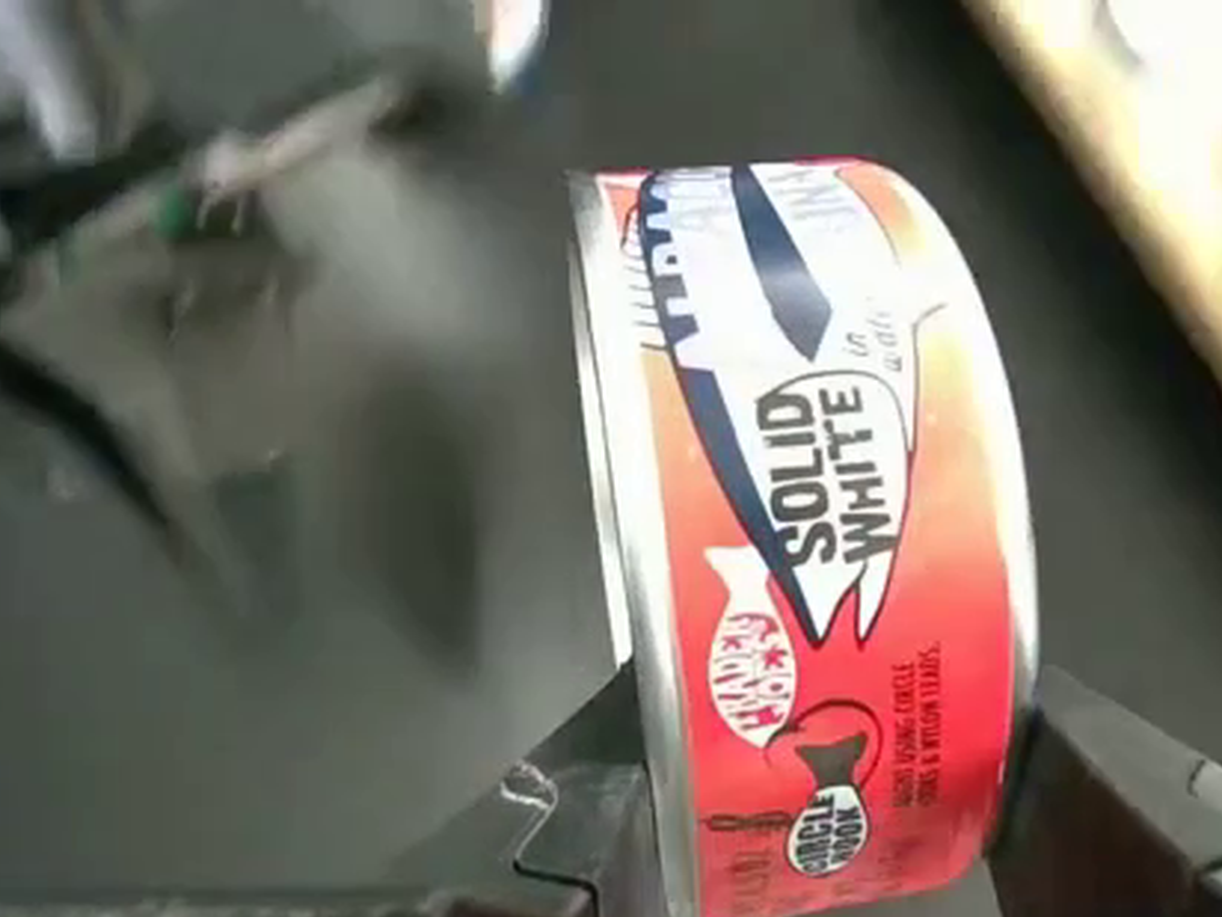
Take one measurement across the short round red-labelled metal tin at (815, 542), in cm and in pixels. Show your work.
Real span ≈ 6.9 cm
Endpoints: (770, 165), (859, 901)
Span in pixels = √((859 − 770)² + (901 − 165)²) = 741 px
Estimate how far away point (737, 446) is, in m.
0.073
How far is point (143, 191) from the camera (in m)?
0.168
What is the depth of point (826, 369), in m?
0.077
